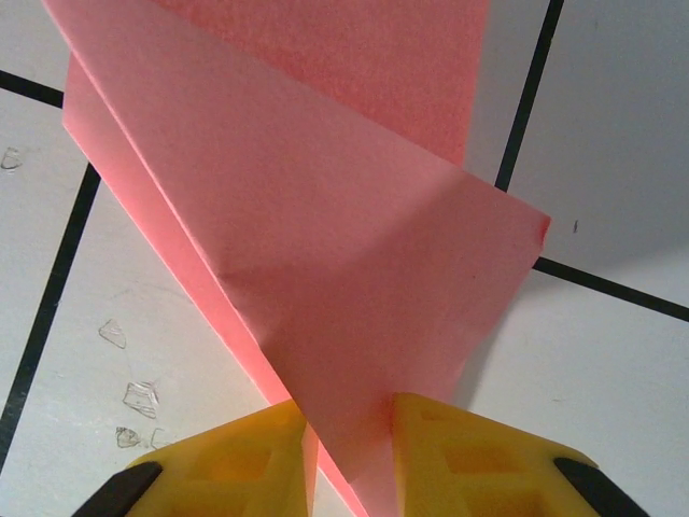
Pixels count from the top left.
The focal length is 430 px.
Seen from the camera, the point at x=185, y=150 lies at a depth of 60 millimeters.
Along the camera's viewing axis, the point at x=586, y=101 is 119 millimeters out.
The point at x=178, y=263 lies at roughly 104 millimeters from the camera.
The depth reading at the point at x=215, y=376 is 106 millimeters.
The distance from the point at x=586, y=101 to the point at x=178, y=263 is 119 millimeters.
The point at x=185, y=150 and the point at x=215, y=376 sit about 65 millimeters from each other.
